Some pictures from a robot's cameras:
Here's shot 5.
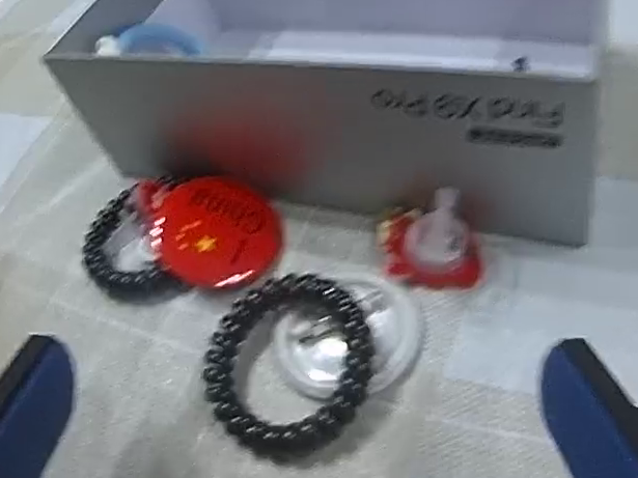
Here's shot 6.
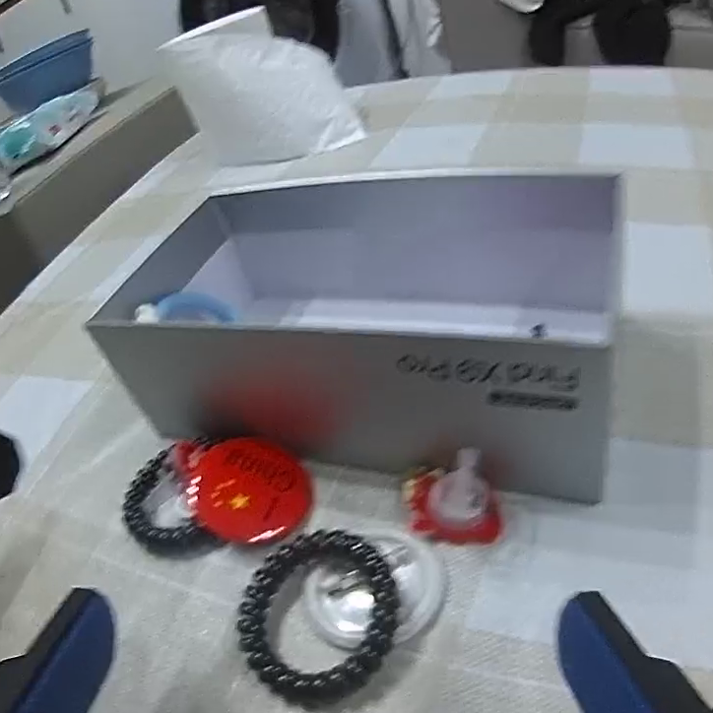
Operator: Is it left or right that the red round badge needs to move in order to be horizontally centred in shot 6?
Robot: right
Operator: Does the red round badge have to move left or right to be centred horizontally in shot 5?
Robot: right
